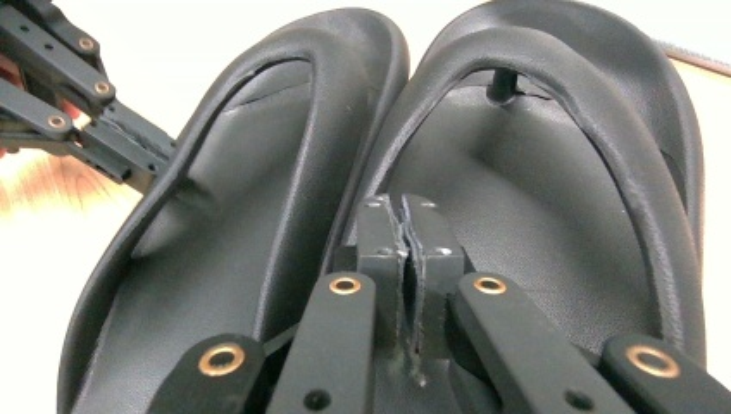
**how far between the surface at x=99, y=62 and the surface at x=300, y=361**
approx. 18.1 cm

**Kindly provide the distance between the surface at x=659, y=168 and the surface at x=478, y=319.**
approx. 7.0 cm

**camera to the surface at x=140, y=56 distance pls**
approx. 28.6 cm

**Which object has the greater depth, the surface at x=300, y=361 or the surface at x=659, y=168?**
the surface at x=659, y=168

